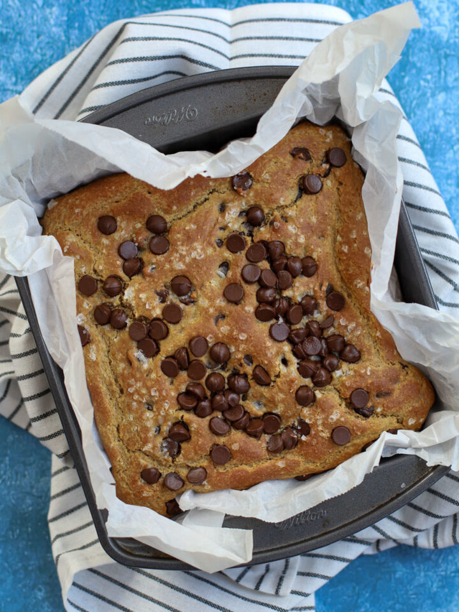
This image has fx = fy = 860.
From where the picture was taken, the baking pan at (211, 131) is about 48.0 cm away.
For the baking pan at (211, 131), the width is 22.2 cm.
